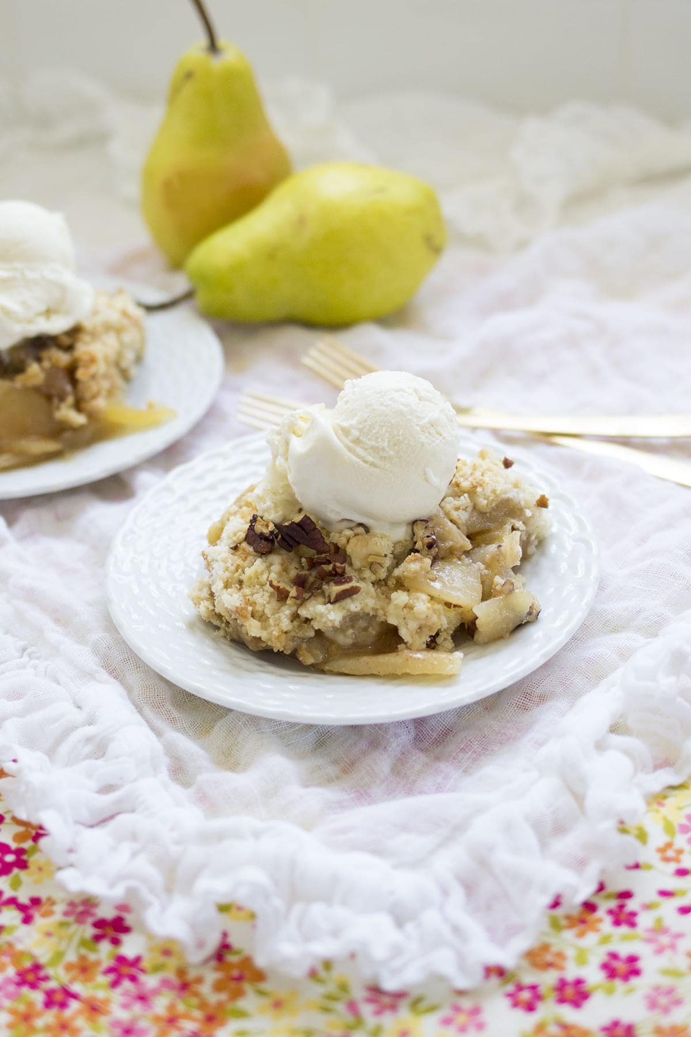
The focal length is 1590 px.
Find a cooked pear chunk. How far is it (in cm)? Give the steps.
Pixel: (399, 663)
Edges: (325, 666), (461, 663)
Span in pixels = sqrt((461 - 325)**2 + (666 - 663)**2) = 136 px
Actual span ~ 4.7 cm
Distance from the camera = focal length * actual span / span in pixels = 1590 * 4.7 / 136 = 54.9 cm
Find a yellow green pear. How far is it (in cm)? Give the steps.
Pixel: (323, 249)
Edges: (193, 284), (441, 216)
Span in pixels = sqrt((441 - 193)**2 + (284 - 216)**2) = 257 px
Actual span ~ 13.0 cm
Distance from the camera = focal length * actual span / span in pixels = 1590 * 13.0 / 257 = 80.4 cm
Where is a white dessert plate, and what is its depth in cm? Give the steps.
Pixel: (281, 678)
Edges: (107, 587), (579, 624)
Span in pixels = sqrt((579 - 107)**2 + (624 - 587)**2) = 473 px
Actual span ~ 17.2 cm
Distance from the camera = focal length * actual span / span in pixels = 1590 * 17.2 / 473 = 57.8 cm
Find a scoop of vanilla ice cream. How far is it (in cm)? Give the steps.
Pixel: (365, 456)
Edges: (257, 496), (456, 423)
Span in pixels = sqrt((456 - 257)**2 + (496 - 423)**2) = 212 px
Actual span ~ 7.7 cm
Distance from the camera = focal length * actual span / span in pixels = 1590 * 7.7 / 212 = 57.8 cm
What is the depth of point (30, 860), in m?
0.525
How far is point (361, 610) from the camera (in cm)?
56.2
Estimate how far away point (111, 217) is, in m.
0.955
